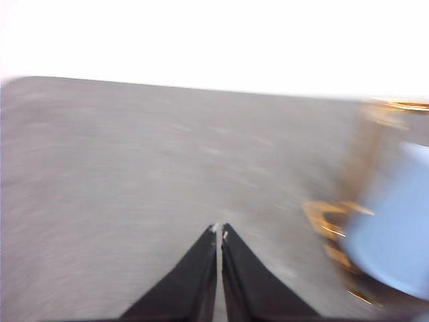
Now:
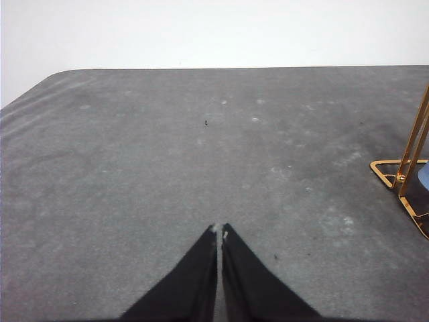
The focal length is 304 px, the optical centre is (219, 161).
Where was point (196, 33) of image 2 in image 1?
[161, 53]
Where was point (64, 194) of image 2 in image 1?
[17, 231]
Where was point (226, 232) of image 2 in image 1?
on the gripper
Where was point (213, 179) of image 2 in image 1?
[168, 218]
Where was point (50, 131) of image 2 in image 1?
[3, 153]
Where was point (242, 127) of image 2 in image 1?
[200, 159]
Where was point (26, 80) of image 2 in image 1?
out of view
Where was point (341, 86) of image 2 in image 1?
[294, 119]
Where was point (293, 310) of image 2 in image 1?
on the gripper
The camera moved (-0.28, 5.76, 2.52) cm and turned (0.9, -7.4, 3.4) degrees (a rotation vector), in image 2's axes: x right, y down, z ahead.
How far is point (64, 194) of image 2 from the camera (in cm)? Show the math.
Same point in image 1: (17, 231)
Lens distortion: small
With the camera's turn undone = (17, 231) rotated by (-0.9, 7.4, -3.4) degrees = (73, 241)
Shift in y = 241 - 194 = 47 px
Pixels from centre = 241 - 161 = 80 px
Depth = (focal length * move down - pixels from centre * move ahead) / shift = (304 * 5.76 - 80 * 2.52) / 47 = (1751.04 - 201.6) / 47 = 1549.44 / 47 = 33.0 cm
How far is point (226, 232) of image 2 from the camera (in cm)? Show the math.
Same point in image 1: it moves with the camera, so can't triangulate
Depth: about 11.2 cm
